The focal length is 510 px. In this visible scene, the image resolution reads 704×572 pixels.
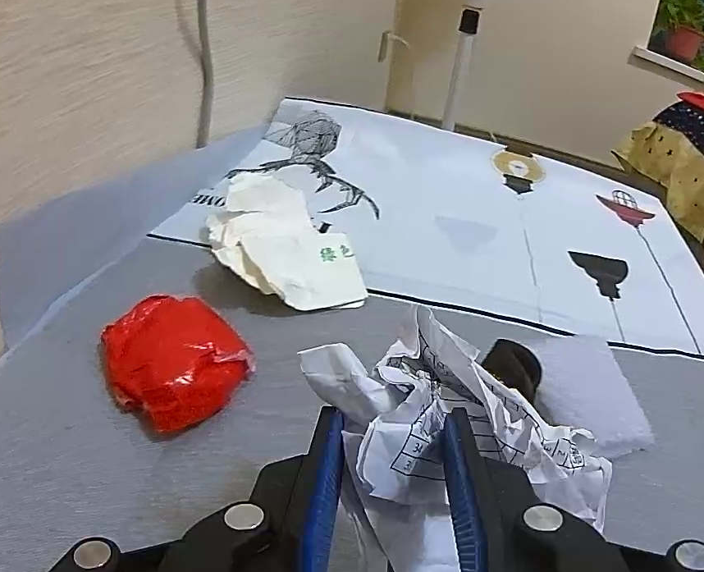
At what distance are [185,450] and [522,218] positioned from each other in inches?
14.35

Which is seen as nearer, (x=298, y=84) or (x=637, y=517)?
(x=637, y=517)

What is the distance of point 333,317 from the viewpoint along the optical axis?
30.6 centimetres

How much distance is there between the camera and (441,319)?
31.7 cm

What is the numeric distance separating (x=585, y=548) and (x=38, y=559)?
196mm

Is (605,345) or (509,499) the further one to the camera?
(605,345)

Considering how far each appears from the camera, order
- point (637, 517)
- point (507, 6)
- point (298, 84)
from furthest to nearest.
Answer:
1. point (507, 6)
2. point (298, 84)
3. point (637, 517)

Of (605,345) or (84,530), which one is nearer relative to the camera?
(84,530)

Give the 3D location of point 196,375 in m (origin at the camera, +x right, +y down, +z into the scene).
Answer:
(-0.072, 0.041, 0.223)

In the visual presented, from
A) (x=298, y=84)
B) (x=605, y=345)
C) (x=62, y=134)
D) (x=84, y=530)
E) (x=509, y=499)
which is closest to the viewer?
(x=509, y=499)

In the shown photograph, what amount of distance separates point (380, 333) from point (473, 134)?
1370 mm

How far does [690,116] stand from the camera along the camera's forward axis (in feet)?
2.841

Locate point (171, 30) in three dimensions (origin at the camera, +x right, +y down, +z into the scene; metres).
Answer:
(-0.131, -0.180, 0.311)

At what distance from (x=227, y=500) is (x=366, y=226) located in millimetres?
256

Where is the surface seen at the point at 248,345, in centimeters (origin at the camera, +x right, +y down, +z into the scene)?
(-5.8, 3.2, 27.6)

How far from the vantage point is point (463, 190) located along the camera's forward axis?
1.595 feet

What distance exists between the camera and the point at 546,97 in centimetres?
142.3

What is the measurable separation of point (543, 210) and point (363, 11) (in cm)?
63.8

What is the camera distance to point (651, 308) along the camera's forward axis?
35.0 centimetres

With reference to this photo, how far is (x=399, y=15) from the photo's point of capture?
1.345 metres

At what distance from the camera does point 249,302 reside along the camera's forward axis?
1.004 feet

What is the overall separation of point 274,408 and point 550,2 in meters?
1.494

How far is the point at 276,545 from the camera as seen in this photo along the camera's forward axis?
2.83 inches
